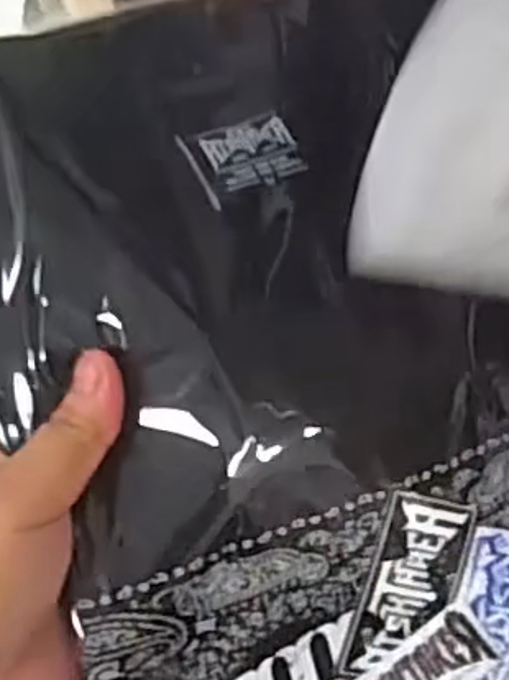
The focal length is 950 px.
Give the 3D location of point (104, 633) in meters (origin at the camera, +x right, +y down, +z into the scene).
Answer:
(-0.043, 0.084, 0.270)

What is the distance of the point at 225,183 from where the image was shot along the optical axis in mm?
304

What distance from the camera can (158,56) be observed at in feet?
1.06

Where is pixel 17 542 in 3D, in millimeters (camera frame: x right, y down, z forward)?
(-65, 55, 259)

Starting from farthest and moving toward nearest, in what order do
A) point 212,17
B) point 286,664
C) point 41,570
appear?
point 212,17, point 286,664, point 41,570

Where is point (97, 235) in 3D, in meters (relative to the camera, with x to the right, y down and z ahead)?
(-0.046, -0.031, 0.289)

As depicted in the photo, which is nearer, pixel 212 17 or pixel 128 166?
pixel 128 166

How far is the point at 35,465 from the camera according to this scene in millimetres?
265

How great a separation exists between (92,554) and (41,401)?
4.7 centimetres

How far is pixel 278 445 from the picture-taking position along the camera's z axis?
285 millimetres

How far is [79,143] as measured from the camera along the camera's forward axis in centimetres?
29.9

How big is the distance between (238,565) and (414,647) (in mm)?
68

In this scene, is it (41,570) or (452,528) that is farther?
(452,528)

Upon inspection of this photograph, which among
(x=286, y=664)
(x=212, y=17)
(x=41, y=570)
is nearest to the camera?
(x=41, y=570)

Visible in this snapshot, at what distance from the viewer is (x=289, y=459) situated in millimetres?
285

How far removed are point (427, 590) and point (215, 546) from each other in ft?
0.24

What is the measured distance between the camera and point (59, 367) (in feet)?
0.93

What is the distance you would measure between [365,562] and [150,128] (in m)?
0.15

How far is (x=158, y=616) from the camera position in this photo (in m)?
0.28

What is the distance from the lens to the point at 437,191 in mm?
180

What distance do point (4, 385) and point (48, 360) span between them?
14 mm

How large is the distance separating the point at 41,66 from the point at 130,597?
6.49 inches

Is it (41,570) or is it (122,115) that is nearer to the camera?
(41,570)
